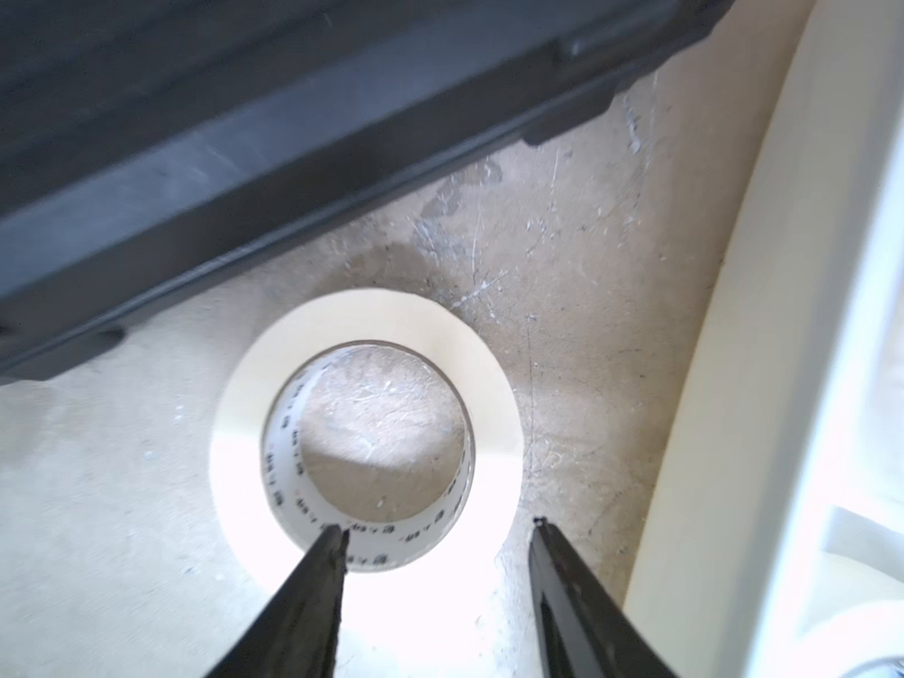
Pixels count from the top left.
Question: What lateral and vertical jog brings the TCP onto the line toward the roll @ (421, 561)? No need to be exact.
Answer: 1cm left / 5cm down

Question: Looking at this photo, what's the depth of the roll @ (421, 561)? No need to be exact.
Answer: roughly 14cm

